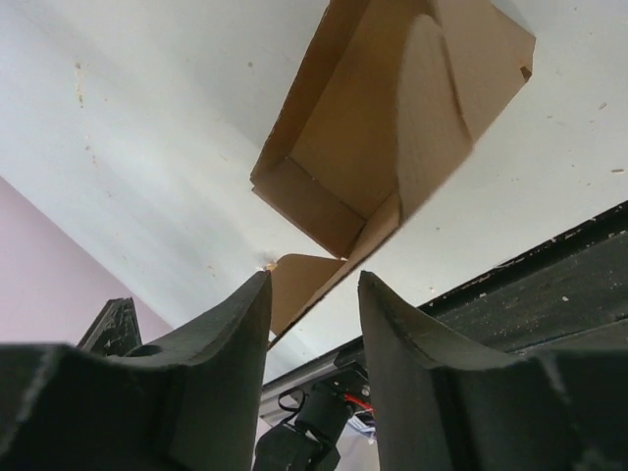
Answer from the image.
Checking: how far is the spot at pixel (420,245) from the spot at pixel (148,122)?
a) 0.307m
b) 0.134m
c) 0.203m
a) 0.307m
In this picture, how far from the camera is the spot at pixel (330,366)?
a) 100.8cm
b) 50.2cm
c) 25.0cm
b) 50.2cm
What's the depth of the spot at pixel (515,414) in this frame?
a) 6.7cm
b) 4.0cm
b) 4.0cm
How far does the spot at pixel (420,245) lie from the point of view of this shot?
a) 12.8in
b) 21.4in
a) 12.8in
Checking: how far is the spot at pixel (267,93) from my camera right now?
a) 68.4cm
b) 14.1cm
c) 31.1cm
c) 31.1cm
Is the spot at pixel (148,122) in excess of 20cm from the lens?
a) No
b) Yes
b) Yes
